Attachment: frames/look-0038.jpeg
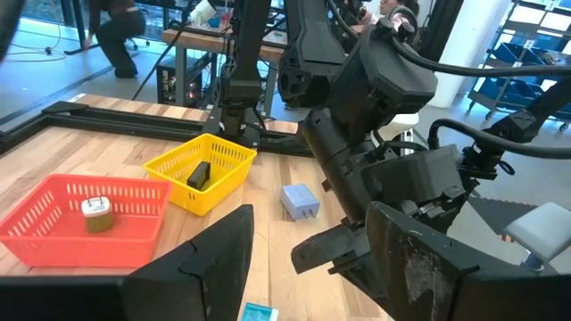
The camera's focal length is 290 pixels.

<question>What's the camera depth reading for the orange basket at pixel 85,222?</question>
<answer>38.0 cm.</answer>
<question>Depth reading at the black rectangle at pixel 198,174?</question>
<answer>46.5 cm.</answer>
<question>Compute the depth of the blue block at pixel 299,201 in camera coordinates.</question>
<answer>45.7 cm.</answer>
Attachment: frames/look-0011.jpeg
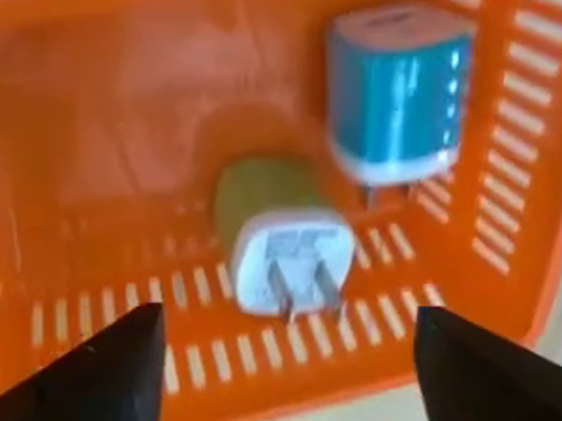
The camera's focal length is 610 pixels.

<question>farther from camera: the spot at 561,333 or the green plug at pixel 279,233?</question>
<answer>The spot at 561,333.</answer>
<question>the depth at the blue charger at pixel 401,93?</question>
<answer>13.9 cm.</answer>
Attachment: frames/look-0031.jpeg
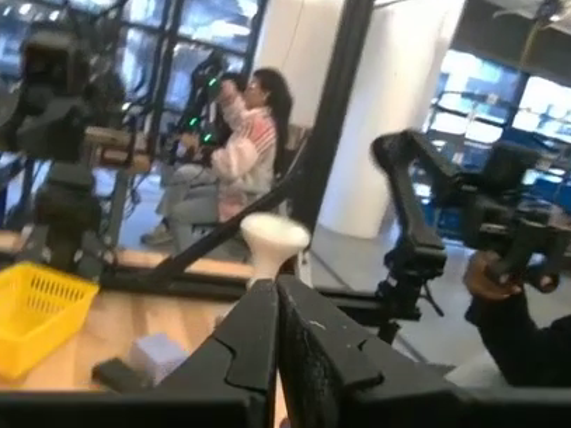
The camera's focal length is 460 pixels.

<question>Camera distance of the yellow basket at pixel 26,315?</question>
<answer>54.1 cm.</answer>
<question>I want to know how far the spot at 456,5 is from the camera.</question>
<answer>400.6 cm.</answer>
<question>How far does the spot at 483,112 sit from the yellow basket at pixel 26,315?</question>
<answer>506.2 cm.</answer>
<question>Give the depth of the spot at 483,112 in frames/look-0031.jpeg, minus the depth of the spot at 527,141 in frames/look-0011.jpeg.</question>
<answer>473.3 cm.</answer>
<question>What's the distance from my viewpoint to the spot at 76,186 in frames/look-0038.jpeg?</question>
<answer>37.8 cm.</answer>
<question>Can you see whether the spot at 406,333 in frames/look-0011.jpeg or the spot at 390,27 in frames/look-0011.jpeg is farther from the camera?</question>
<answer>The spot at 406,333 in frames/look-0011.jpeg.</answer>
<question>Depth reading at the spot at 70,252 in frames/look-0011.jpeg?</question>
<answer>17.3 cm.</answer>
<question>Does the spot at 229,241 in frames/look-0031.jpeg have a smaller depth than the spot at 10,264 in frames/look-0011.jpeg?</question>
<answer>No.</answer>
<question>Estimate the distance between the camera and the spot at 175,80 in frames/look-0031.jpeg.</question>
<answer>375.2 cm.</answer>
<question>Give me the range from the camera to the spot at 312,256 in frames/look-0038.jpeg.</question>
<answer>21.3 cm.</answer>
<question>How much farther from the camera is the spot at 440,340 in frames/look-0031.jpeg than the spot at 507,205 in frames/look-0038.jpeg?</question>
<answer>71.8 cm.</answer>
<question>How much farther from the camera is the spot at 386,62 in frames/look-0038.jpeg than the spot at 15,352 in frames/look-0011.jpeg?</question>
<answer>5.6 cm.</answer>
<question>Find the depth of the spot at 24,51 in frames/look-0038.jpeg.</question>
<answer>339.6 cm.</answer>
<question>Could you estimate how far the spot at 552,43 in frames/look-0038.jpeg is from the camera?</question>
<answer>372.2 cm.</answer>
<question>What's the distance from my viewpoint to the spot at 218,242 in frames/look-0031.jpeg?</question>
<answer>70.1 cm.</answer>
